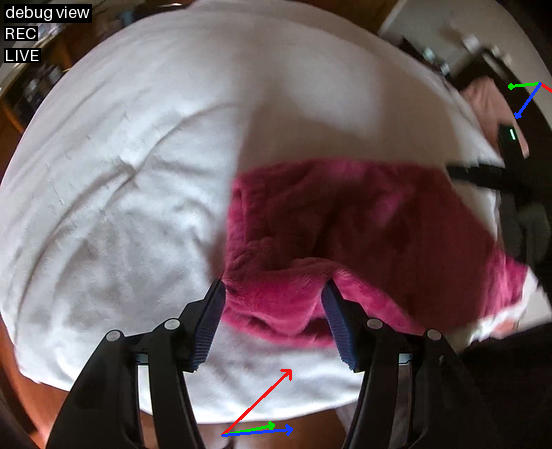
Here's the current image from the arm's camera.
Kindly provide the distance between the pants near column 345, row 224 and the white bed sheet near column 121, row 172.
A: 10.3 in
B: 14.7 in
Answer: A
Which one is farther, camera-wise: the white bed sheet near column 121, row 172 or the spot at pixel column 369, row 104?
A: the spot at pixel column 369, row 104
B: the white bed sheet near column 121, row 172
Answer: A
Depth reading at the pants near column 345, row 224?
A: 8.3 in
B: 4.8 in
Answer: A
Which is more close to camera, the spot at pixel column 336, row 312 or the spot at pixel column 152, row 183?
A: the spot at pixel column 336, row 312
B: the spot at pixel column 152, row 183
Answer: A
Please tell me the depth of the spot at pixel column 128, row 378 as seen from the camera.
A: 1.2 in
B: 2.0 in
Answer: B
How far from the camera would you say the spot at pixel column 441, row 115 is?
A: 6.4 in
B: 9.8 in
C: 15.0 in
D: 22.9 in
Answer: C
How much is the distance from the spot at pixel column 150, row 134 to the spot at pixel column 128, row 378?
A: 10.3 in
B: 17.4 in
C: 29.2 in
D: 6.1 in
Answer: A
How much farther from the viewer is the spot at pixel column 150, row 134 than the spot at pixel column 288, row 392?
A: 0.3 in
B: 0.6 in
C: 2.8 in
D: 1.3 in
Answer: D
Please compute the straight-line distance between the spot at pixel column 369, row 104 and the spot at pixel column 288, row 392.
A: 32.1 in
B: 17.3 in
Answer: B
